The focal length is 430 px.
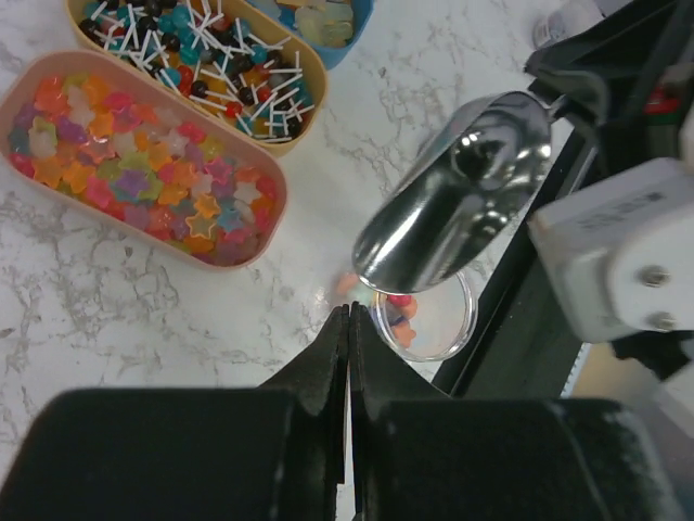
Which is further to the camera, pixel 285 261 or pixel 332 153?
pixel 332 153

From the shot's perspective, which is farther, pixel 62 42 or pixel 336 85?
pixel 336 85

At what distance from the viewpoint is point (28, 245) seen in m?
0.295

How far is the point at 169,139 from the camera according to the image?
323 millimetres

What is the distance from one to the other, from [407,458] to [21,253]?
0.352 meters

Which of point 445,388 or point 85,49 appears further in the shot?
point 445,388

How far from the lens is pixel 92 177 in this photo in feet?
0.968

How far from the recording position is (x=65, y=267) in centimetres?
30.2

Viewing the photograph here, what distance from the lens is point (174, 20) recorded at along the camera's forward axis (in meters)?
0.331

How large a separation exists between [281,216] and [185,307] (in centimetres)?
10.4

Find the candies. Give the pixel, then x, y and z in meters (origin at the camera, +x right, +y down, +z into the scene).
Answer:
[142,152], at (-0.155, -0.081, 0.310)

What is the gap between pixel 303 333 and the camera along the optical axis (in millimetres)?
369

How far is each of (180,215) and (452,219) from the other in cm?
21.9

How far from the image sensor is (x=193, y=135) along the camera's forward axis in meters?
0.331

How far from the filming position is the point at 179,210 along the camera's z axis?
321mm

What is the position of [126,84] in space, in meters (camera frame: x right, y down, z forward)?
(-0.165, -0.130, 0.306)

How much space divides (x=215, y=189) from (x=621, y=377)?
0.529 m

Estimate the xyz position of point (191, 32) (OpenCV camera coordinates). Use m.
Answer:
(-0.130, -0.185, 0.337)
